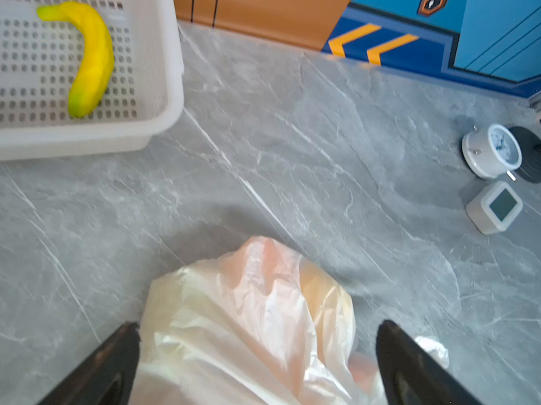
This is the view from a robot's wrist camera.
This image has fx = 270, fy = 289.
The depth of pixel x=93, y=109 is 31.1 centimeters.
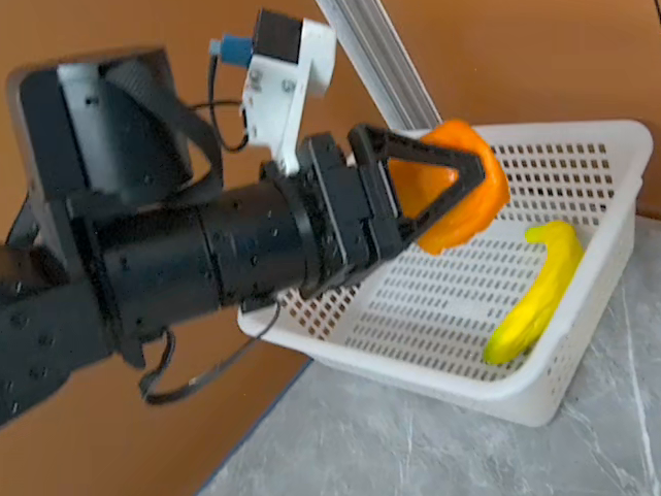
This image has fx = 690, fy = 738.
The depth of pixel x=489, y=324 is 63.2 centimeters.
